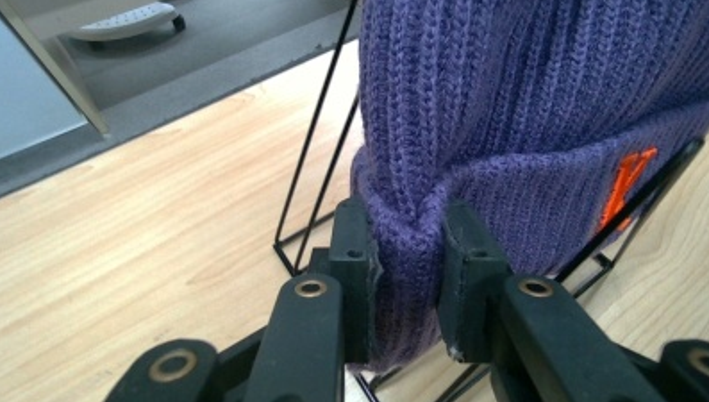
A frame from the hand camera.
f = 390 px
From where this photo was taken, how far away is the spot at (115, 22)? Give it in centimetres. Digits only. 149.3
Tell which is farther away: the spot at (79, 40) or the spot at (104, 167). spot at (79, 40)
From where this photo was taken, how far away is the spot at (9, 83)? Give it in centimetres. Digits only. 104.0
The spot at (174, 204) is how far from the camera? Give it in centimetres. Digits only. 33.0
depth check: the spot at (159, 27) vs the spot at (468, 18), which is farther spot at (159, 27)
